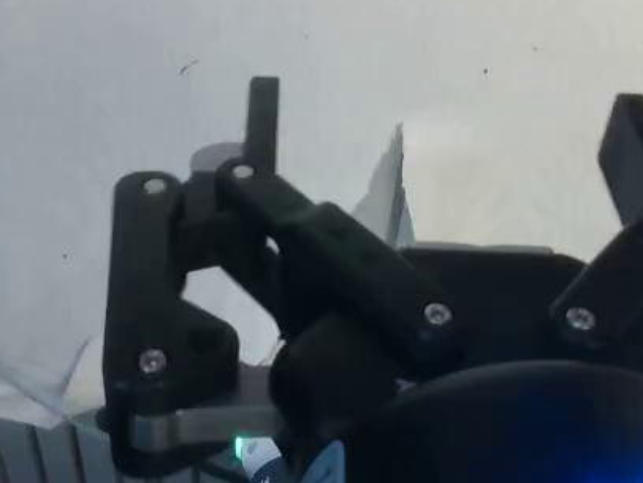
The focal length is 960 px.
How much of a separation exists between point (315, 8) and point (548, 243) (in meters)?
0.277

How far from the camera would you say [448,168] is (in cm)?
70.2

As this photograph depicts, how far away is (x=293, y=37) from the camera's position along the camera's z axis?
0.624m

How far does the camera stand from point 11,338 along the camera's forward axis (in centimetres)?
86.2

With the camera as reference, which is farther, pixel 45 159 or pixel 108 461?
pixel 108 461

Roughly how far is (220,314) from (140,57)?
0.852 ft

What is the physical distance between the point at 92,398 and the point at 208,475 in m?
0.159

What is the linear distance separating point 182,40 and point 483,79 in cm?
20.1

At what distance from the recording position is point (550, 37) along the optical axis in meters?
0.620

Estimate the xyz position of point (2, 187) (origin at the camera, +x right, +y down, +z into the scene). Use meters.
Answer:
(-0.241, -0.041, 0.729)

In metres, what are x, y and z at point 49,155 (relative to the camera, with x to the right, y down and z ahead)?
(-0.198, -0.062, 0.704)

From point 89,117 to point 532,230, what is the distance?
344 mm

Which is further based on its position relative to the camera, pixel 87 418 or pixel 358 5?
pixel 87 418

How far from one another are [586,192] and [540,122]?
8.0cm

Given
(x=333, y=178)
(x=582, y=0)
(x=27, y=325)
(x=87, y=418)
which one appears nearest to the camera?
(x=582, y=0)

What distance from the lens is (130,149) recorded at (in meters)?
0.698

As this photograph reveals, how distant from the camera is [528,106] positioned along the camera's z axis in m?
0.661

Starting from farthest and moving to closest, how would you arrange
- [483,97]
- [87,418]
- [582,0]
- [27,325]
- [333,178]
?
[87,418]
[27,325]
[333,178]
[483,97]
[582,0]

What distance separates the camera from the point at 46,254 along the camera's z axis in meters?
0.781

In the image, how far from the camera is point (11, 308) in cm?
83.3

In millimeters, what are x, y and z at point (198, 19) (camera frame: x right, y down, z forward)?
(-79, -142, 617)

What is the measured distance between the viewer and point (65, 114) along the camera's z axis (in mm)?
676

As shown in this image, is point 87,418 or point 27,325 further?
point 87,418
